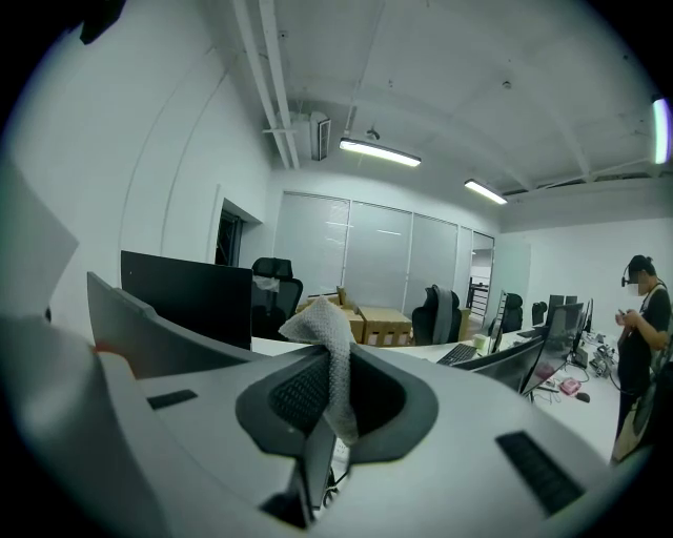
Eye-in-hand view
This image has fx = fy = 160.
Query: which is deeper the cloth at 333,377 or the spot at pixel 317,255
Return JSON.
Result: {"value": "spot at pixel 317,255"}
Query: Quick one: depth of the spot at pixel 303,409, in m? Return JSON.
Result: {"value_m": 0.066}
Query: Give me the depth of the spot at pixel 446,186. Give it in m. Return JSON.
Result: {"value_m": 2.847}
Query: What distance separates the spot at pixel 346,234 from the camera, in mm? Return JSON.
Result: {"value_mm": 2687}
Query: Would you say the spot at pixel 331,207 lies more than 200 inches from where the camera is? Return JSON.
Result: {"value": false}
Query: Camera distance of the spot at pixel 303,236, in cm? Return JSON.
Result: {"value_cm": 262.0}
